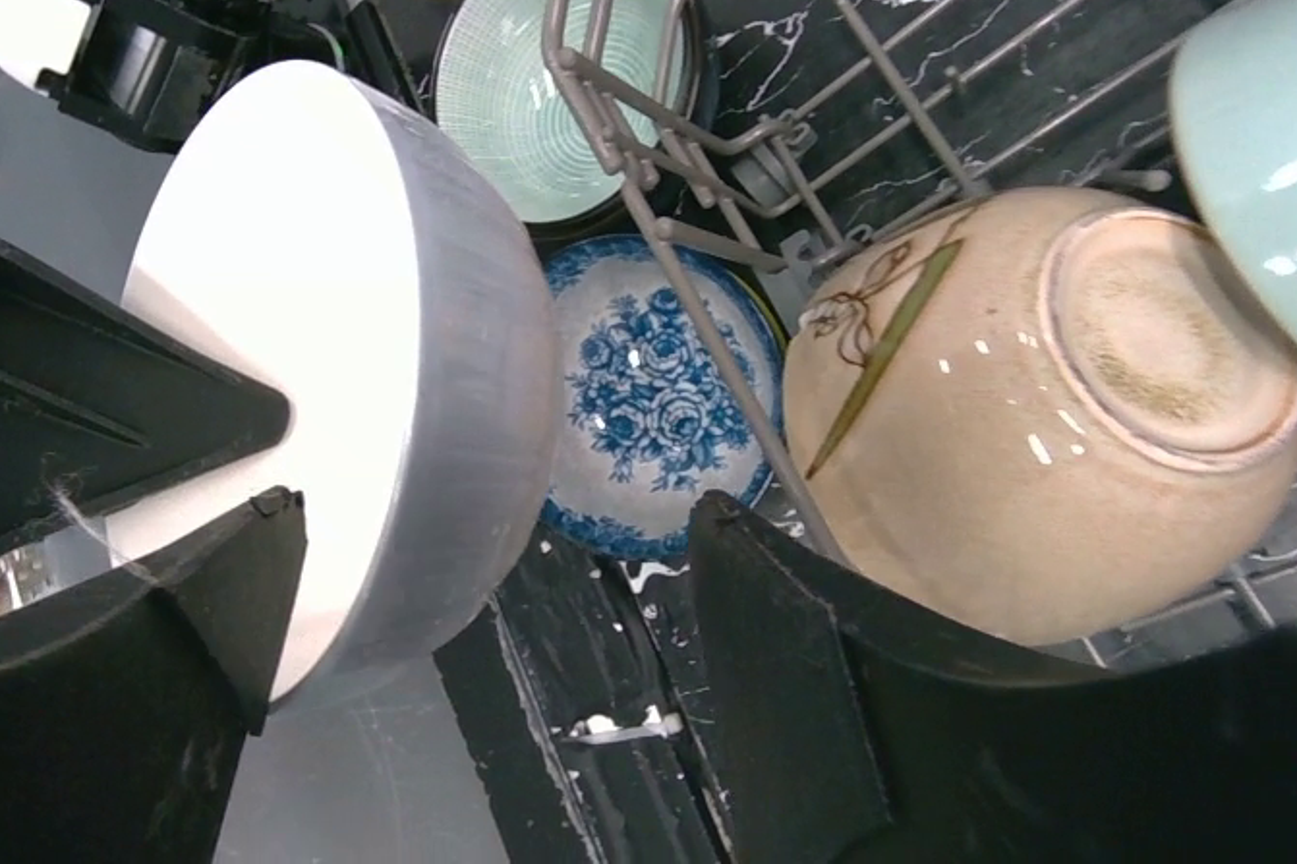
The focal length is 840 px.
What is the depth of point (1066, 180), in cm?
28.5
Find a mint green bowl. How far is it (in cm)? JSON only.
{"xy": [1270, 130], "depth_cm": 16.2}
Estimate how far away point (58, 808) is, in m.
0.072
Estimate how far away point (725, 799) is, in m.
0.368
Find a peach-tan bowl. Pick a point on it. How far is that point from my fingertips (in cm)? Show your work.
Where the fingertips would meet: at (490, 508), depth ≈ 14.9 cm
Peach-tan bowl: at (1048, 401), depth ≈ 16.6 cm
Forward = object depth - fingertip depth = 16.6 - 14.9 = 1.7 cm
Right of the fingertips ≈ 11.0 cm
Down from the fingertips ≈ -1.9 cm
Straight-line distance = √(forward² + right² + down²) = √(1.7² + 11.0² + (-1.9)²) = 11.3 cm
